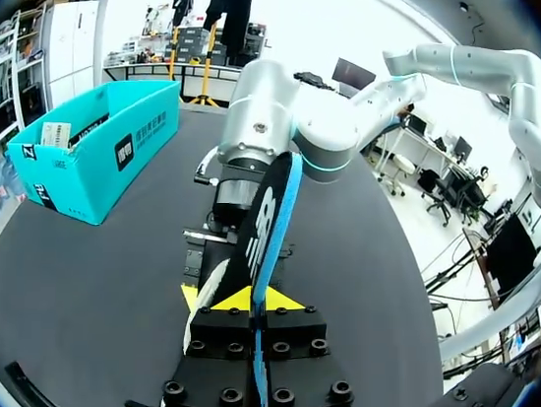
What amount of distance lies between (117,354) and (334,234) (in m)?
0.427

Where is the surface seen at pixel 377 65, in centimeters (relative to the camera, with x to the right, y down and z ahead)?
(157.9, -199.8, 223.8)

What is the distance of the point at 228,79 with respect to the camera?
255.7 centimetres

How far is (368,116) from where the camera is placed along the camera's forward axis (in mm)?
351

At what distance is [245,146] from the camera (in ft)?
0.784

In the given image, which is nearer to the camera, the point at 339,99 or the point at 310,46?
the point at 339,99

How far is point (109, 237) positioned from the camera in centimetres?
26.4

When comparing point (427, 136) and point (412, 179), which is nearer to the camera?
point (427, 136)

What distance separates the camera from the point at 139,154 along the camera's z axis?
370mm

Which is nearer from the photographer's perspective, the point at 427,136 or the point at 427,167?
the point at 427,136

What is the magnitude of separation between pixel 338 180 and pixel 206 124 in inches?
18.01

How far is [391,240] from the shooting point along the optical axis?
441 millimetres

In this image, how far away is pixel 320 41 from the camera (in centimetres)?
211.8

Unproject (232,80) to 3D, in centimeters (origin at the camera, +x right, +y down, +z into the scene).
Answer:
(-51.7, -176.4, 256.8)

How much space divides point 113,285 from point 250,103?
316 mm

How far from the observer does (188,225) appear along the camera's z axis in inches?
13.06

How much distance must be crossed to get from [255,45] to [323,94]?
2.341 meters
